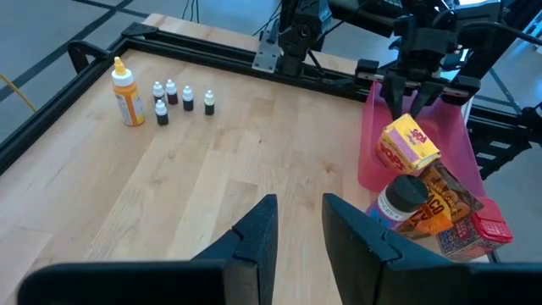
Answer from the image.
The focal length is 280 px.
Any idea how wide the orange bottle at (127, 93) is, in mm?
33

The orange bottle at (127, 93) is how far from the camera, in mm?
414

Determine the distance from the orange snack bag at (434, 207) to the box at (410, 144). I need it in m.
0.091

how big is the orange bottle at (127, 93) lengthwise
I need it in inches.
4.5

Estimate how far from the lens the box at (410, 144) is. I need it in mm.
379

